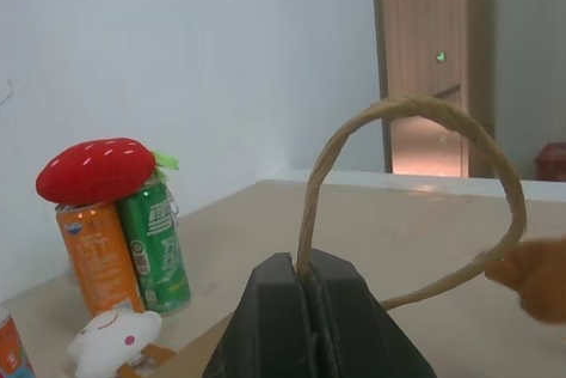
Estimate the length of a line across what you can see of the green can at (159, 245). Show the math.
Physical size ≈ 5.4 cm
Edges: (130, 253), (178, 240)
Apparent size = √((178 − 130)² + (253 − 240)²) = 50 px
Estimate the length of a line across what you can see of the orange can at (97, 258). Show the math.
Physical size ≈ 5.6 cm
Edges: (73, 266), (127, 250)
Apparent size = √((127 − 73)² + (266 − 250)²) = 56 px
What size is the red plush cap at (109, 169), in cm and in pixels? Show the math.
Physical size ≈ 11.3 cm
Edges: (36, 180), (157, 163)
Apparent size = √((157 − 36)² + (180 − 163)²) = 122 px
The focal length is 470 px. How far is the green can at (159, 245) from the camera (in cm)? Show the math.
Depth = focal length × physical size / apparent size = 470 × 5.4 / 50 = 50.8 cm
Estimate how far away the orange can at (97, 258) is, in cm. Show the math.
Depth = focal length × physical size / apparent size = 470 × 5.6 / 56 = 47.0 cm
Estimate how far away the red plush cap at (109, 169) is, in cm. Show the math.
Depth = focal length × physical size / apparent size = 470 × 11.3 / 122 = 43.5 cm
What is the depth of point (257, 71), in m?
0.92
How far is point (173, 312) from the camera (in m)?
0.52
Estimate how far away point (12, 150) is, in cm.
61.8
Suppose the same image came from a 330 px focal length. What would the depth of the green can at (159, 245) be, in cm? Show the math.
Depth = focal length × physical size / apparent size = 330 × 5.4 / 50 = 35.6 cm
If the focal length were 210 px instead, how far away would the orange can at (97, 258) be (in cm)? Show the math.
Depth = focal length × physical size / apparent size = 210 × 5.6 / 56 = 21.0 cm
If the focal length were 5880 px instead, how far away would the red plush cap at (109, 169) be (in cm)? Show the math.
Depth = focal length × physical size / apparent size = 5880 × 11.3 / 122 = 544.6 cm
